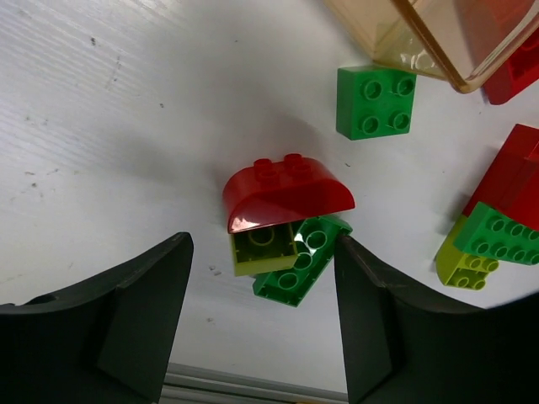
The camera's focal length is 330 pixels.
Q1. Should someone behind the camera, looking the same way, grab the green lego at (x=375, y=96) with their right or left hand if they want to reach across their body?
A) left
B) right
A1. A) left

Q2. Sliding a ruler held flat across the picture from its top edge downward, which of the green brick at (x=263, y=250) or the red curved lego at (x=290, y=189) does the ruler reach first?
A) the green brick
B) the red curved lego
A2. B) the red curved lego

Q3. If the arm must stay on the far side of the green brick at (x=263, y=250) from the green lego at (x=375, y=96), which side of the green brick at (x=263, y=250) should it be on, right or left?
A) left
B) right
A3. A) left

